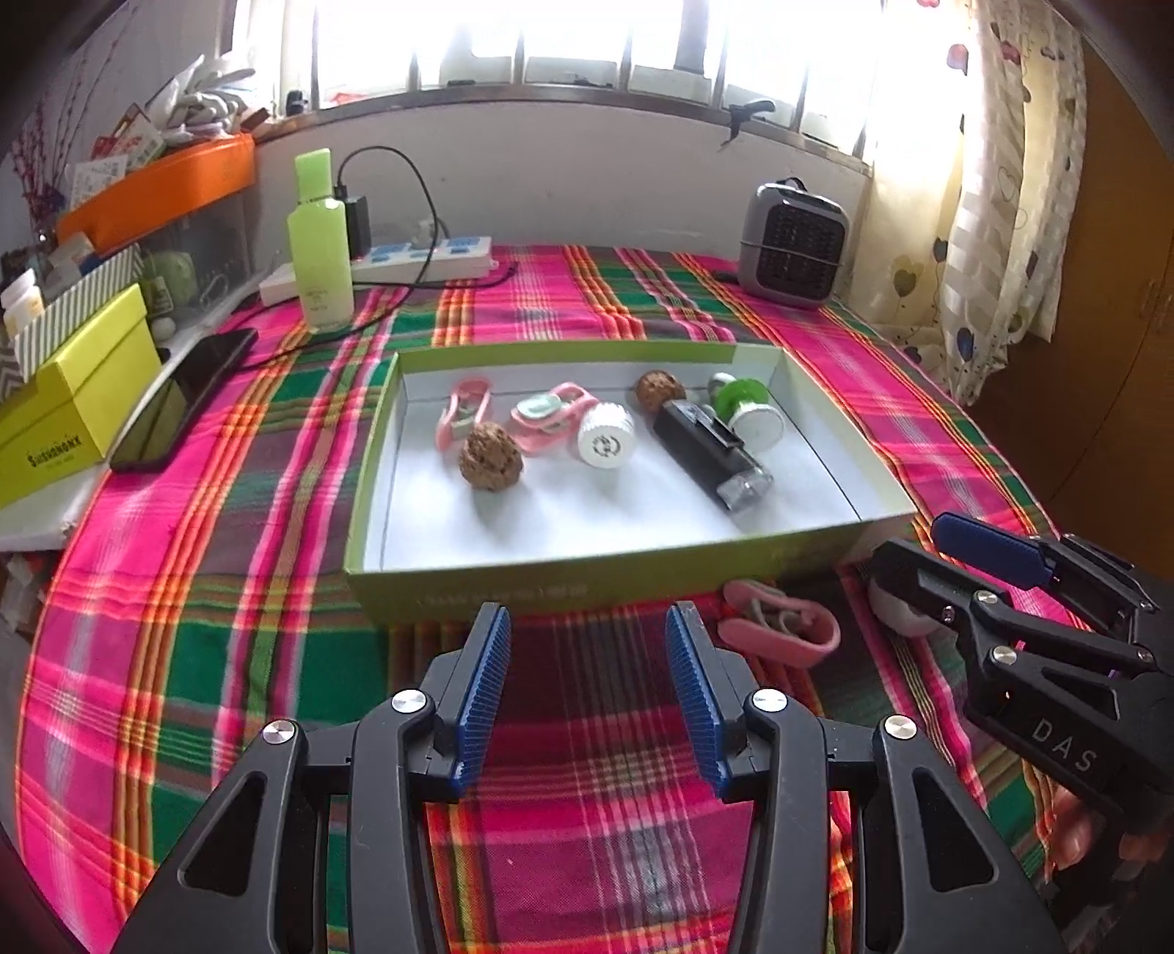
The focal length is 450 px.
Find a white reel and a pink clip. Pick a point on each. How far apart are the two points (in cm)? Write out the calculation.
White reel: pixel (606, 439), depth ≈ 20.8 cm
Pink clip: pixel (782, 628), depth ≈ 15.5 cm
Difference across the image ≈ 10.1 cm
Depth difference = 20.8 - 15.5 = 5.3 cm
Straight-line distance = √(difference across the image² + depth difference²) = √(10.1² + 5.3²) = 11.4 cm
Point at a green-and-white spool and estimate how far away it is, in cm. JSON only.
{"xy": [745, 408], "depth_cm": 22.0}
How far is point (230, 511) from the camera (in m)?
0.183
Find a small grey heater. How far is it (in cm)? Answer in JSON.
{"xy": [793, 246], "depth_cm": 38.4}
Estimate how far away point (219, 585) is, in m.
0.154
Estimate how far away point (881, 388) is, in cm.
33.1
